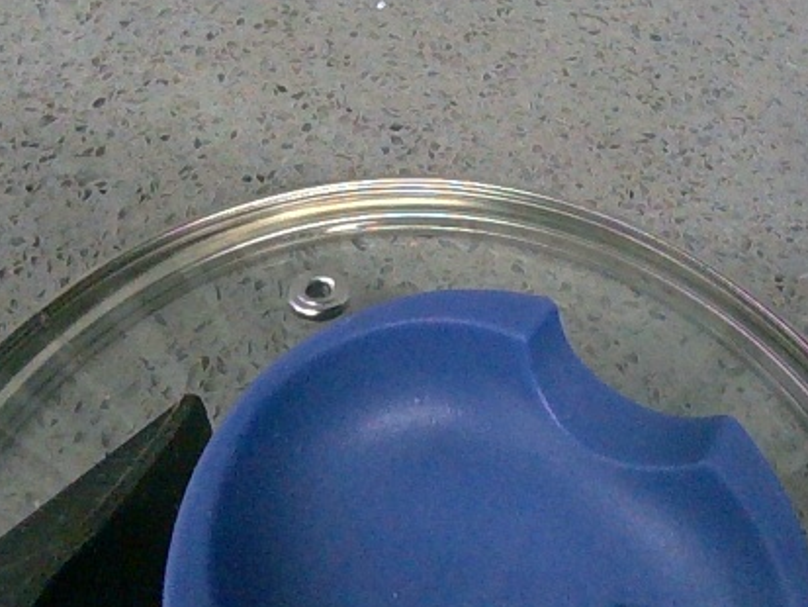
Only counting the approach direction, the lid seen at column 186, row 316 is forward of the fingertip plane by 3.5 cm.
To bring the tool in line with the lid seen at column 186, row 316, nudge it left.
